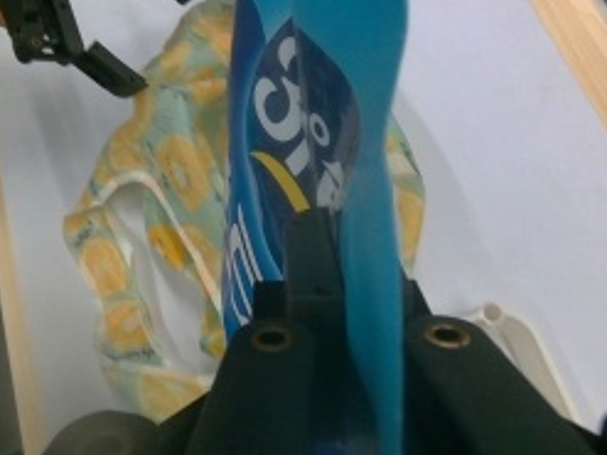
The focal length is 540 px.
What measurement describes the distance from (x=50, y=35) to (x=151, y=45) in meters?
0.20

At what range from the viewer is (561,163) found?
17.68 inches

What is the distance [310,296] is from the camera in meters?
0.08

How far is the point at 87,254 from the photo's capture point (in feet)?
1.37

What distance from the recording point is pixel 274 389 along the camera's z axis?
0.06 metres

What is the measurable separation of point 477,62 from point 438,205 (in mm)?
143

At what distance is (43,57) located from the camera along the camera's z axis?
0.981 ft

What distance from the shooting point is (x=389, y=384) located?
2.88 inches

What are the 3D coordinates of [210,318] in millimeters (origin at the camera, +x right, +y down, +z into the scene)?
(-62, 60, 352)

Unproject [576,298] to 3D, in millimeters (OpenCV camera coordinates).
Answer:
(207, 54, 415)

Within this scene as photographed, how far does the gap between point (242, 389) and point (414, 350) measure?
0.02m

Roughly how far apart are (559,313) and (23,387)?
410mm

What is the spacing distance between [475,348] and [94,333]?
1.266 ft

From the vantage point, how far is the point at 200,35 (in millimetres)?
372

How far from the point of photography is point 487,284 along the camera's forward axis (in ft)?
1.37

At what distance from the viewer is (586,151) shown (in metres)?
0.45

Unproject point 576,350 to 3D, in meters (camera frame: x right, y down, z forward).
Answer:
(0.201, 0.091, 0.403)

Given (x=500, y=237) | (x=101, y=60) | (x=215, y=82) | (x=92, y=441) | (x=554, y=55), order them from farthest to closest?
(x=554, y=55), (x=500, y=237), (x=215, y=82), (x=101, y=60), (x=92, y=441)

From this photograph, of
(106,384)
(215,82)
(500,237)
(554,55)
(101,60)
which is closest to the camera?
(101,60)

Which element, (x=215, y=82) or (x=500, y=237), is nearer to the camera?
(x=215, y=82)

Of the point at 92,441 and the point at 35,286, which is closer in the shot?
the point at 92,441

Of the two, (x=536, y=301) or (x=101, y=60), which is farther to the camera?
(x=536, y=301)

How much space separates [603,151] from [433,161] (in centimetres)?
14.2
